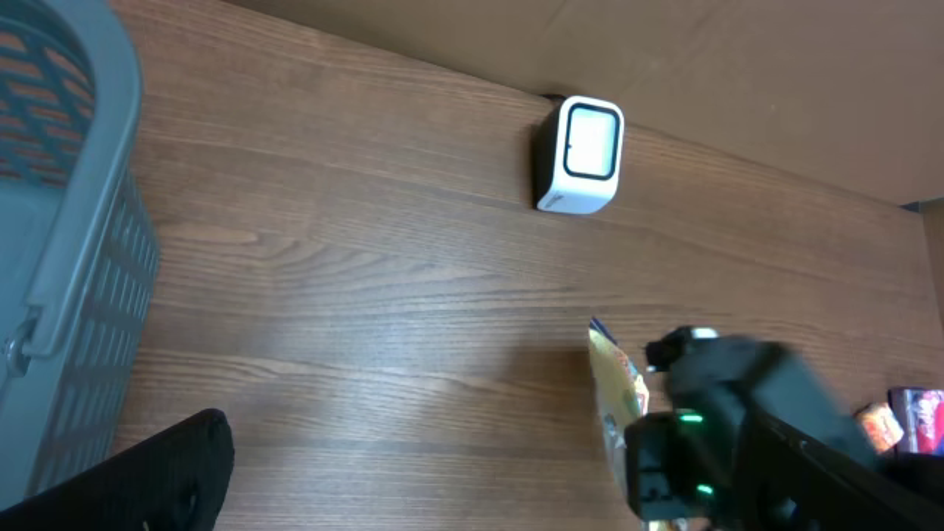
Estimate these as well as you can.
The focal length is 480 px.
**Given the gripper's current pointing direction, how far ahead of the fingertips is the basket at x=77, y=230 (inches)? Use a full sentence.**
Counting only the direction the gripper points, the basket is ahead of the jaw tips by 4.3 inches.

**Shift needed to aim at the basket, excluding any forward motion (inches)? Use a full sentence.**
Before approaching the basket, the arm must first move 6.4 inches left and 0.0 inches up.

